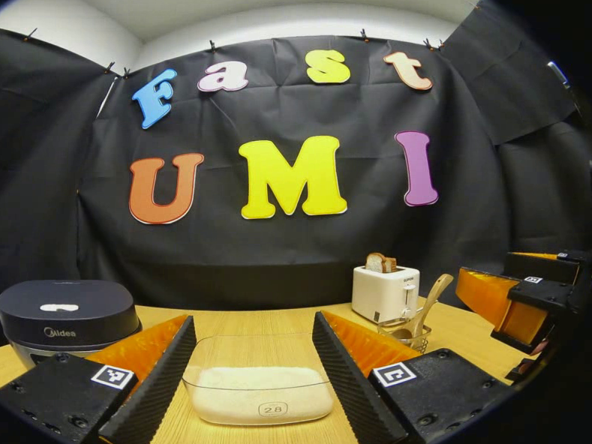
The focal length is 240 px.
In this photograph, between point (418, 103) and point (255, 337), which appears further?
point (418, 103)

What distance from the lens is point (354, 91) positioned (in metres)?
0.729

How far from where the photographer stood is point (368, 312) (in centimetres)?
54.8

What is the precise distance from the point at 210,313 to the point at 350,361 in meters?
0.691

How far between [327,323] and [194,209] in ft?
2.299

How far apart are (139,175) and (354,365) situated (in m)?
0.943

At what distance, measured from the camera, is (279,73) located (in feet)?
2.502

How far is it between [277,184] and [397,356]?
26.51 inches

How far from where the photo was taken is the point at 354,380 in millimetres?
74

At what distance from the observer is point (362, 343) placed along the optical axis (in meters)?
0.110

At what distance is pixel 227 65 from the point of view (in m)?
0.789

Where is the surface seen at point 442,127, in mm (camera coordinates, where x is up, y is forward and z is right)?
(379, 699, 558)

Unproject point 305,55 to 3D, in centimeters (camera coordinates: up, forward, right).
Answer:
(76.4, 75.3, 7.5)

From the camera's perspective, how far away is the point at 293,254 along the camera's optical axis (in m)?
0.711

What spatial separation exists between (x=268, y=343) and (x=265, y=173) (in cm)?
54.9

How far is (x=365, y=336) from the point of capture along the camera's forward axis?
0.377 ft

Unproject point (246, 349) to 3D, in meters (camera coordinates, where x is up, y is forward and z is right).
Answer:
(-0.316, 0.443, -0.096)

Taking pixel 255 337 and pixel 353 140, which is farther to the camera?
pixel 353 140

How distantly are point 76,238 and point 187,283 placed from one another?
0.538 meters

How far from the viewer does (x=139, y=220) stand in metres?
0.714

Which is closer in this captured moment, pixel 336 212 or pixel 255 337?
pixel 255 337
